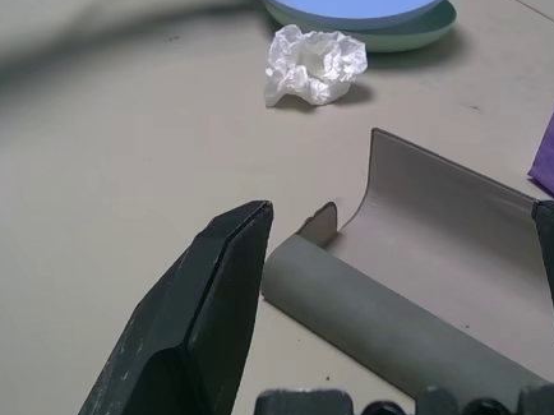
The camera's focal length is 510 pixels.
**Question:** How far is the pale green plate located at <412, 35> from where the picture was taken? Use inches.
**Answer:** Roughly 17.1in from the viewpoint.

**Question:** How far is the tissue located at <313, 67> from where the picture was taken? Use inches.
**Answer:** Roughly 14.6in from the viewpoint.

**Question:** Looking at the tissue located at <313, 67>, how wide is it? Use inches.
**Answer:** Approximately 2.8in.

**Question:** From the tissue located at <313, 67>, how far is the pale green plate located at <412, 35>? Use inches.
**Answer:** The distance is about 4.4in.

